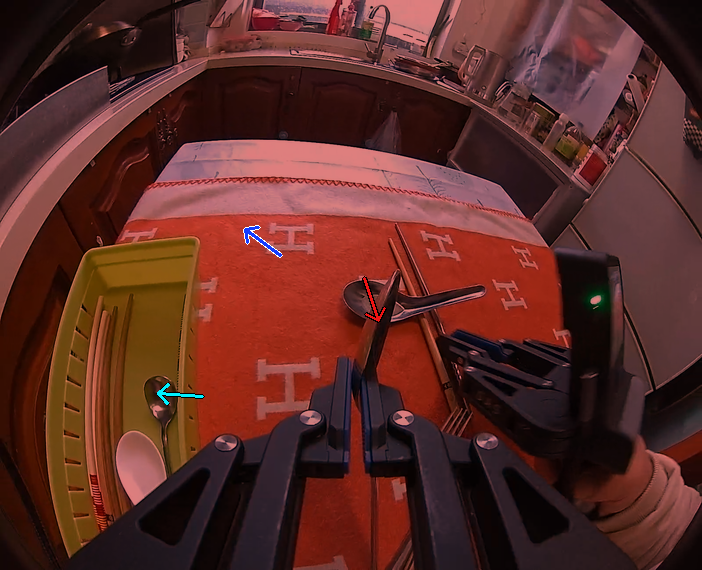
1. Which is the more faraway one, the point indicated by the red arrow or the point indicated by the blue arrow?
The more distant is the point indicated by the blue arrow.
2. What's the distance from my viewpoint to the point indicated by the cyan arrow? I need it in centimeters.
The camera is 13.8 cm from the point indicated by the cyan arrow.
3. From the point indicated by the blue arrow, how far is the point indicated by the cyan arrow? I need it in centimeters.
About 17.8 cm apart.
